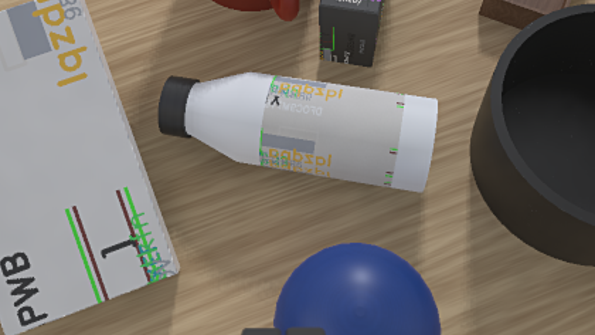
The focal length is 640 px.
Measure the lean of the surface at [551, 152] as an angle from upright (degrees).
Approx. 90 deg.
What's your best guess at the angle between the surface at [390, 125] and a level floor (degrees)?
Approx. 9 deg.
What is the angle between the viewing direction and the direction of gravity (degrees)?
Approx. 23 deg.
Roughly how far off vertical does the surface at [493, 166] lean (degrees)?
Approx. 2 deg.
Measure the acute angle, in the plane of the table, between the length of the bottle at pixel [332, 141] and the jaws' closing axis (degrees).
Approx. 12 deg.
